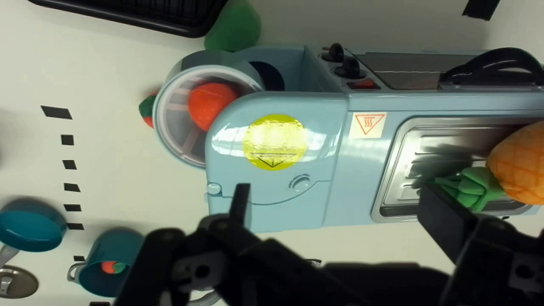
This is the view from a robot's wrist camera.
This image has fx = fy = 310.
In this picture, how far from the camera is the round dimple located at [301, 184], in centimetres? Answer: Roughly 34.2 centimetres from the viewpoint.
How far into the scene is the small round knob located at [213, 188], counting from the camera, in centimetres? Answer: 32.9 centimetres from the camera.
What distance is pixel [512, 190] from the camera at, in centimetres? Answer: Roughly 32.9 centimetres from the viewpoint.
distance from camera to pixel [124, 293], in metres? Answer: Roughly 0.084 metres.
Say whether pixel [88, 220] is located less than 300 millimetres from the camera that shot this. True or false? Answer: False.
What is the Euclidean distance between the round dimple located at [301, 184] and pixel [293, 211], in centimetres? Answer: Roughly 4.2 centimetres in a straight line.
